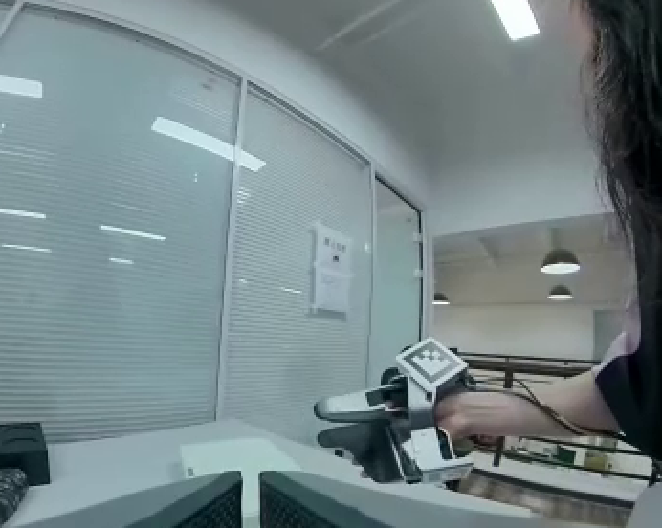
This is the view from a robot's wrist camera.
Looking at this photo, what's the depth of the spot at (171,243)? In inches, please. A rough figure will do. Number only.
37
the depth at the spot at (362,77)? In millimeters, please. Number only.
2374
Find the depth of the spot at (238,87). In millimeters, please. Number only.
1336
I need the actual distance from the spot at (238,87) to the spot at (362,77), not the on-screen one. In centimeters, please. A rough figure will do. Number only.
142
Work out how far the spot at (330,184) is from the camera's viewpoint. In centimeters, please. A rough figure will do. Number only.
175
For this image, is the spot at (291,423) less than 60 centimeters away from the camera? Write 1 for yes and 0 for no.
0
